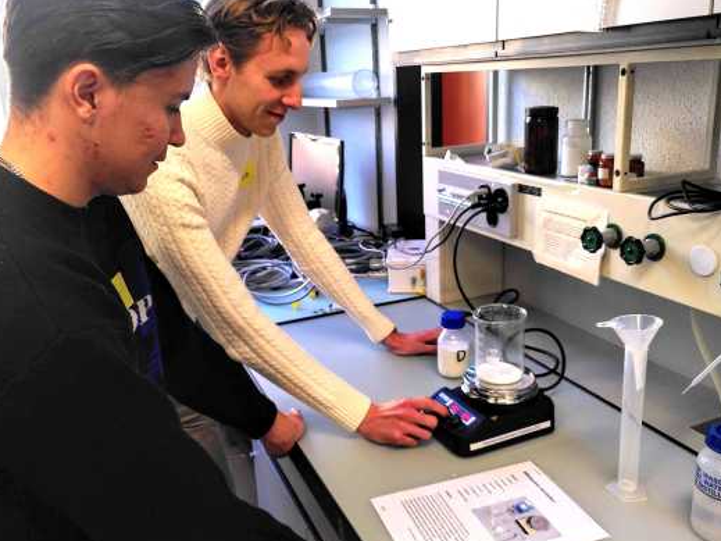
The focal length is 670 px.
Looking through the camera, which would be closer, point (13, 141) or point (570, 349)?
point (13, 141)

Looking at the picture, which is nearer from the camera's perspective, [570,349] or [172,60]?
[172,60]

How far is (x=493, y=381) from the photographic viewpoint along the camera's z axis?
1196mm

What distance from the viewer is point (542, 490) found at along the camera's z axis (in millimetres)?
1014

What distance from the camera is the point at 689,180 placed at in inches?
47.0

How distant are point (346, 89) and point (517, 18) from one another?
1.30 m

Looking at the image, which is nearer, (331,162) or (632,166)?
(632,166)

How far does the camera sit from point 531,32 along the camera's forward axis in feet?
3.84

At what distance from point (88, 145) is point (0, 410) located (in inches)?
11.2

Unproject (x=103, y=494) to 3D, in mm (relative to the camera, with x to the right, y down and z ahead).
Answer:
(-252, 220, 656)

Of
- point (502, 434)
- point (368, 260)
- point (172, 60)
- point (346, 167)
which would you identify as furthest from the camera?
point (346, 167)

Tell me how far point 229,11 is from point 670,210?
2.74 feet

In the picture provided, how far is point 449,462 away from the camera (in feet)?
3.63

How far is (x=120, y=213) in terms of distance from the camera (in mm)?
1013

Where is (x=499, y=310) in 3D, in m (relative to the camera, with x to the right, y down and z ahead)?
(0.30, 0.09, 1.45)

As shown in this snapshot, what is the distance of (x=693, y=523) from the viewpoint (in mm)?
924

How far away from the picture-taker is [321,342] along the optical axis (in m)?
1.60

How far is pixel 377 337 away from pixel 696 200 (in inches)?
29.2

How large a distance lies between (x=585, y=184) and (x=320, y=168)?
146 cm

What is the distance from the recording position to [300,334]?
5.41 feet

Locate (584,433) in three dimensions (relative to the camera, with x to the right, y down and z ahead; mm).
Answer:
(392, 285, 1179)

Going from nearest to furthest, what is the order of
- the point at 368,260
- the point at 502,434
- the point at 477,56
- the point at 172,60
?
the point at 172,60 < the point at 502,434 < the point at 477,56 < the point at 368,260

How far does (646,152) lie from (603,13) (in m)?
0.47
